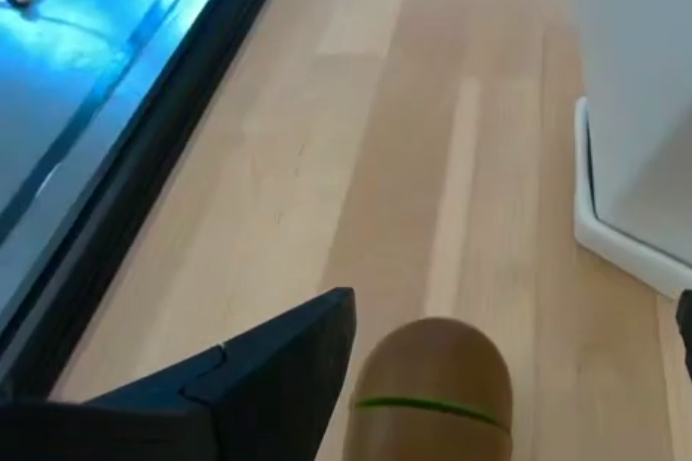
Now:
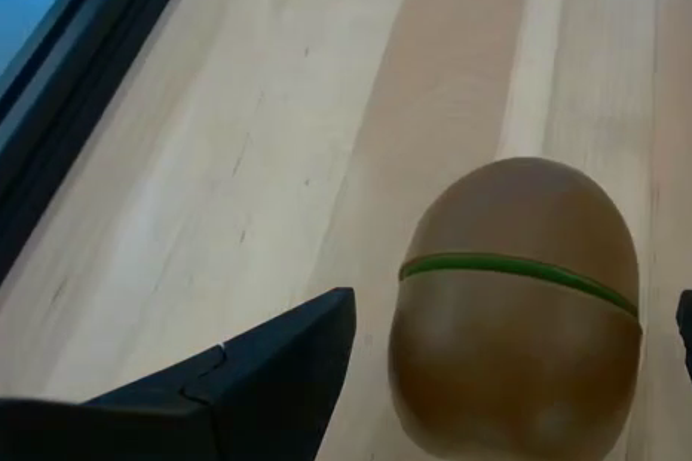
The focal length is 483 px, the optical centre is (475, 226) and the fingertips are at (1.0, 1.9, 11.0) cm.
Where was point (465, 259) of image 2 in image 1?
[392, 399]
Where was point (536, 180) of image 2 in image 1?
[441, 337]
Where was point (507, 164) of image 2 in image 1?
[421, 324]
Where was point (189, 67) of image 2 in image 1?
[192, 221]
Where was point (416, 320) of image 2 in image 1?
[361, 439]
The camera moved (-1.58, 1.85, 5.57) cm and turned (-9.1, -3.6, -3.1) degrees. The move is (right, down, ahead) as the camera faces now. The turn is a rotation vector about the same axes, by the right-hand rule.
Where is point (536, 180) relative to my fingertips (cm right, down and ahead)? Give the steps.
Same point in image 1: (441, 337)
Lens distortion: small
Without the rotation = (441, 337) rotated by (9.1, 3.6, 3.1) degrees = (468, 257)
Shift in y = 257 - 180 = 77 px
Pixels from centre = 257 - 226 = 31 px
Depth = (focal length * move down - pixels from centre * move ahead) / shift = (483 * 1.85 - 31 * 5.57) / 77 = (893.55 - 172.67) / 77 = 720.88 / 77 = 9.4 cm
Right of the camera = (x - centre x) * depth / focal length = (536 - 475) * 9.4 / 483 = 1.2 cm
Down from the camera = (y - centre y) * depth / focal length = (180 - 226) * 9.4 / 483 = -0.9 cm
Offset = (right, down, depth) - fingertips = (1.2, -0.9, 9.4) - (1.0, 1.9, 11.0) = (0.2, -2.8, -1.6) cm
Is that point where the fingertips would close? no
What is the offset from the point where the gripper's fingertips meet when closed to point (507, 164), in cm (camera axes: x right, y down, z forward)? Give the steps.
Same point in image 1: (421, 324)
Lens distortion: small
Without the rotation = (421, 324) rotated by (9.1, 3.6, 3.1) degrees = (449, 244)
Shift in y = 244 - 164 = 80 px
Pixels from centre = 244 - 226 = 18 px
Depth = (focal length * move down - pixels from centre * move ahead) / shift = (483 * 1.85 - 18 * 5.57) / 80 = (893.55 - 100.26) / 80 = 793.29 / 80 = 9.9 cm
Right of the camera = (x - centre x) * depth / focal length = (507 - 475) * 9.9 / 483 = 0.7 cm
Down from the camera = (y - centre y) * depth / focal length = (164 - 226) * 9.9 / 483 = -1.3 cm
Offset = (right, down, depth) - fingertips = (0.7, -1.3, 9.9) - (1.0, 1.9, 11.0) = (-0.3, -3.2, -1.1) cm
Is that point where the fingertips would close? no
